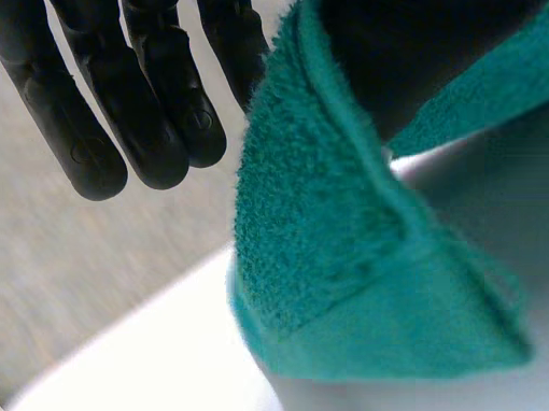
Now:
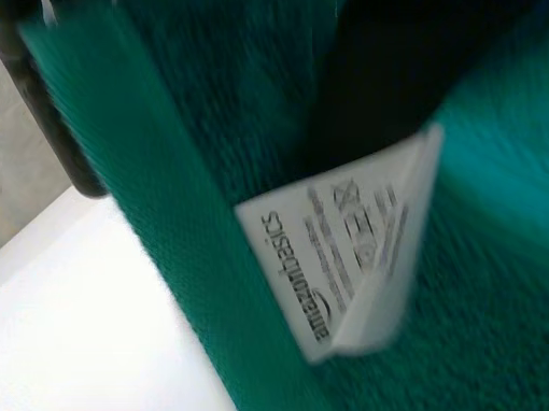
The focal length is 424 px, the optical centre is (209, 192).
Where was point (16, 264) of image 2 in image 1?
[54, 400]
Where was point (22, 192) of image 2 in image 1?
[68, 328]
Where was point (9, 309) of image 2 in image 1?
out of view
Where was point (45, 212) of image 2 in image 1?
[85, 349]
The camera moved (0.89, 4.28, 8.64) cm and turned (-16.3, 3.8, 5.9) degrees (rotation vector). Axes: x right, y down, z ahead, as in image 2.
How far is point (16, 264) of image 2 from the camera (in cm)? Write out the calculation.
In image 1: (54, 400)
Lens distortion: small
With the camera's turn undone = (54, 400) rotated by (16.3, -3.8, -5.9) degrees = (53, 283)
Shift in x = 53 − 16 = 37 px
Pixels from centre = 53 − 209 = -156 px
Depth = (focal length × move right − pixels from centre × move ahead) / shift = (424 × 0.89 − (-156) × 8.64) / 37 = (377.36 − (-1347.84)) / 37 = 1725.2 / 37 = 46.6 cm
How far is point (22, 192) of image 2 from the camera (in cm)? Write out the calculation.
In image 1: (68, 328)
Lens distortion: small
With the camera's turn undone = (68, 328) rotated by (16.3, -3.8, -5.9) degrees = (53, 219)
Shift in x = 53 − 22 = 31 px
Pixels from centre = 53 − 209 = -156 px
Depth = (focal length × move right − pixels from centre × move ahead) / shift = (424 × 0.89 − (-156) × 8.64) / 31 = (377.36 − (-1347.84)) / 31 = 1725.2 / 31 = 55.7 cm
